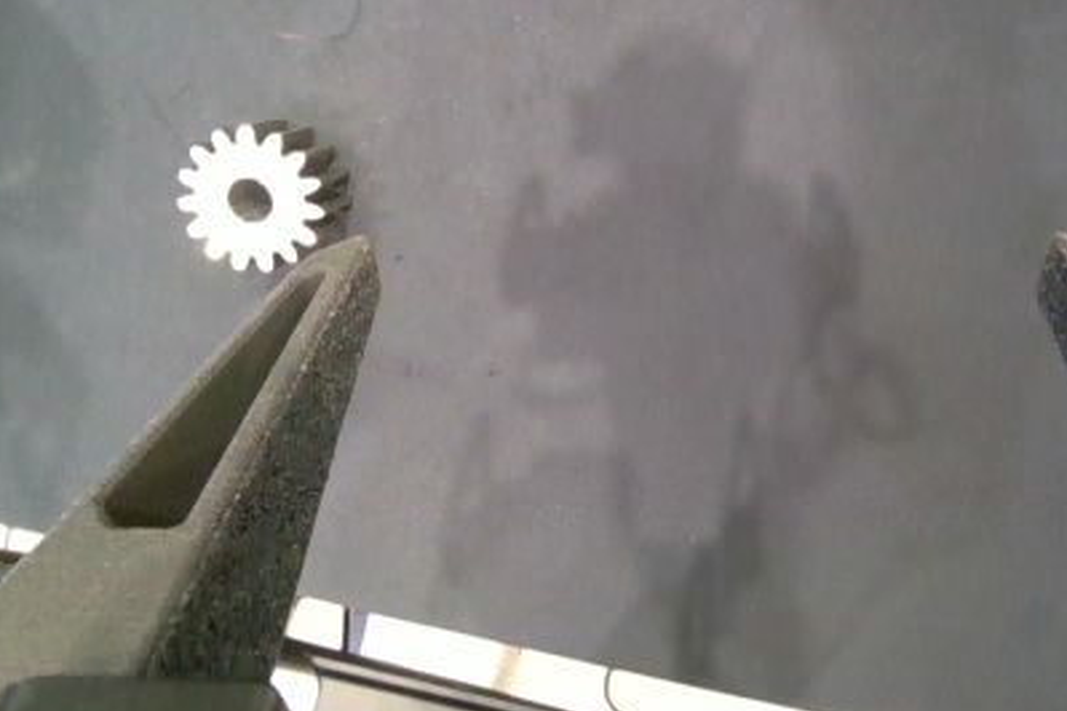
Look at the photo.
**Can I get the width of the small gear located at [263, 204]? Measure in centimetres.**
I'd say 5.4 centimetres.

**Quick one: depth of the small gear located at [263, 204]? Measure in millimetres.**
Its depth is about 307 millimetres.

